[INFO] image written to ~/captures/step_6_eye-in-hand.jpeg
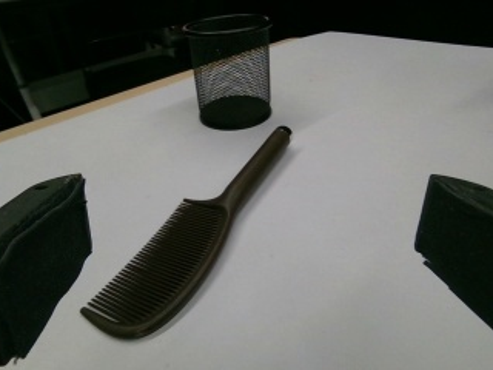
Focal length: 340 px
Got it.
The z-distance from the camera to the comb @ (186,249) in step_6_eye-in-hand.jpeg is 206 mm.
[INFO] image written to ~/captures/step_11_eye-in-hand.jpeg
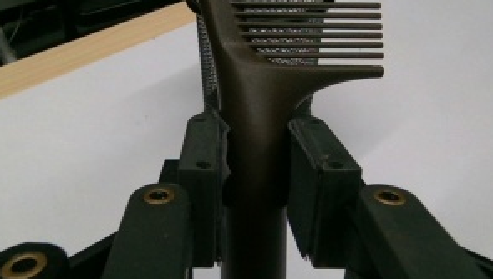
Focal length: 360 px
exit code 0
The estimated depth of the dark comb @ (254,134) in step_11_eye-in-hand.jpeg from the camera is 97 mm.
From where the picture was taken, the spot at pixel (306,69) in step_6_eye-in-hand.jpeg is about 505 mm away.
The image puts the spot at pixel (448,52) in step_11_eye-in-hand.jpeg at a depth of 353 mm.
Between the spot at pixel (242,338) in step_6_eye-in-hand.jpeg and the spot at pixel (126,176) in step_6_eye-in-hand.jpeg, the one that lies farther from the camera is the spot at pixel (126,176) in step_6_eye-in-hand.jpeg.
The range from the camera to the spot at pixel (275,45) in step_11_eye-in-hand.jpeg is 99 mm.
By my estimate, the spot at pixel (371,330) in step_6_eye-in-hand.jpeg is 167 mm from the camera.
